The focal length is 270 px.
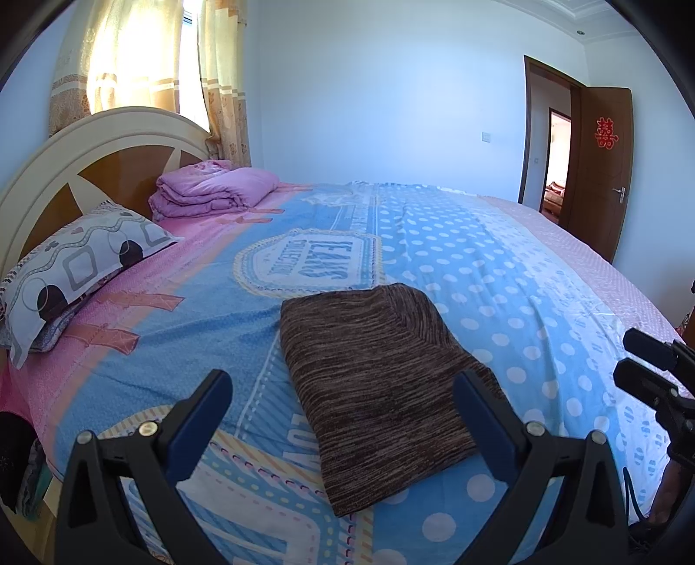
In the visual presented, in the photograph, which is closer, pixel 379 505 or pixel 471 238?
pixel 379 505

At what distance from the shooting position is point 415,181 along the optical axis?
7.143 feet

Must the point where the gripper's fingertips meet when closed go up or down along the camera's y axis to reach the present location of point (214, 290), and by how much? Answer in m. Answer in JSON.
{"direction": "up", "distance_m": 0.046}

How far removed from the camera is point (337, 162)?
2181mm

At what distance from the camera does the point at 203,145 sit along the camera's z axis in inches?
46.49

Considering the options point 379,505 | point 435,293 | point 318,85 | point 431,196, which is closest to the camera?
point 379,505

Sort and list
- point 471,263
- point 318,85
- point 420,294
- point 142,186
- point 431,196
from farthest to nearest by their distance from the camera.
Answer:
point 318,85
point 431,196
point 142,186
point 471,263
point 420,294

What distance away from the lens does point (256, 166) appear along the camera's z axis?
2.065 m

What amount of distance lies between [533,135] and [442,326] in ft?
15.228

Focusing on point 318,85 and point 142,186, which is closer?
point 142,186

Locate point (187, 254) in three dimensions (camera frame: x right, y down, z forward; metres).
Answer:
(-0.384, -0.106, 0.590)

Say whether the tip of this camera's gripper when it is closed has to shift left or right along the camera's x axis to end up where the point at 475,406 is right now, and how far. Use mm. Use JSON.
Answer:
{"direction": "right", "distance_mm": 52}

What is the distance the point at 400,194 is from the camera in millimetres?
1203

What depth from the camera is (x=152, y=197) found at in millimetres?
883

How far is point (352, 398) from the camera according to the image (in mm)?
232

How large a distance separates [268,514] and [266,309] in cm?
30.1

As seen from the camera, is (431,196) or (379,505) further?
(431,196)

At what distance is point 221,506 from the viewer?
0.160 meters

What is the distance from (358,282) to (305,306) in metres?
0.162

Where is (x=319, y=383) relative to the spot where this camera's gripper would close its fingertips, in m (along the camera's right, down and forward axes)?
(-0.018, 0.048, 0.115)

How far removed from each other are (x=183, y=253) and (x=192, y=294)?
0.762ft

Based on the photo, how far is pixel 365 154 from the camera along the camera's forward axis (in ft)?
6.934

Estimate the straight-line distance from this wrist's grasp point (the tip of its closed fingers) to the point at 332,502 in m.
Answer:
0.135

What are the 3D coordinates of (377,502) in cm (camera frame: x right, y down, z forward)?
(3.1, 16.6, 16.5)

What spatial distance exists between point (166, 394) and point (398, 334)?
29.1 centimetres

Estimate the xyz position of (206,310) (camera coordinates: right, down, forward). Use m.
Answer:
(-0.216, 0.023, 0.397)

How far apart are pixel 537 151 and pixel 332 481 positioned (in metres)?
4.877
